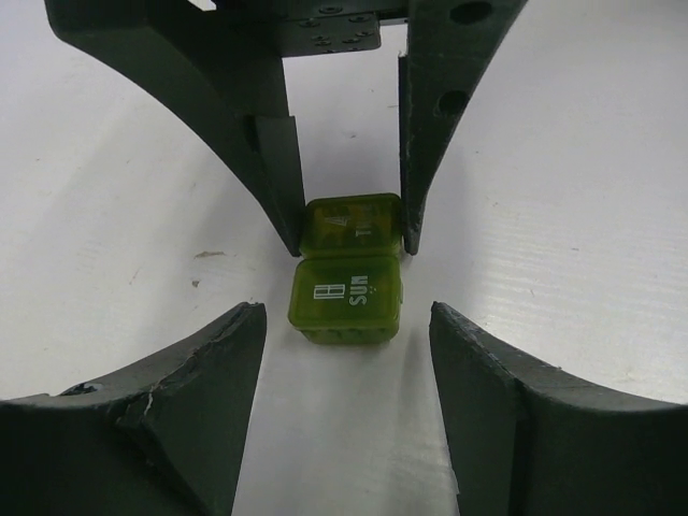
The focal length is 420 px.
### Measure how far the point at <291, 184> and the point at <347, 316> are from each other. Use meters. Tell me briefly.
Measured in 3D, the distance from the point at <291, 184> to the point at <347, 316> is 0.055 m.

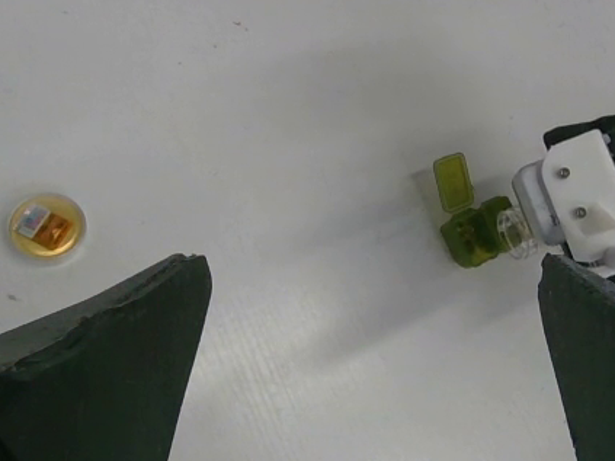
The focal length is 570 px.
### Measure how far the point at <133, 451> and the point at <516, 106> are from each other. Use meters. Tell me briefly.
Measured in 3D, the distance from the point at <133, 451> to the point at <516, 106> is 0.460 m.

